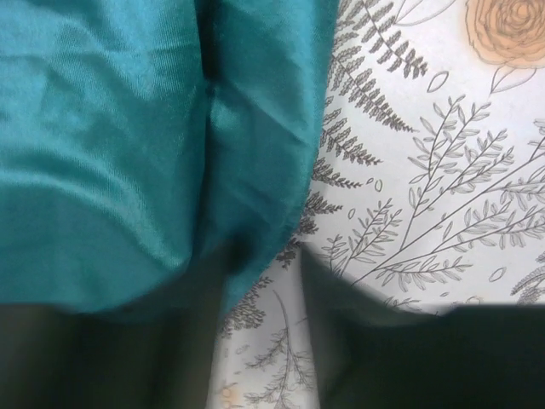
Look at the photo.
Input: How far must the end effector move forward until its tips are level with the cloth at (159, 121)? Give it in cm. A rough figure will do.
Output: That'd be 2cm.
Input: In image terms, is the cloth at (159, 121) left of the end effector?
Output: yes
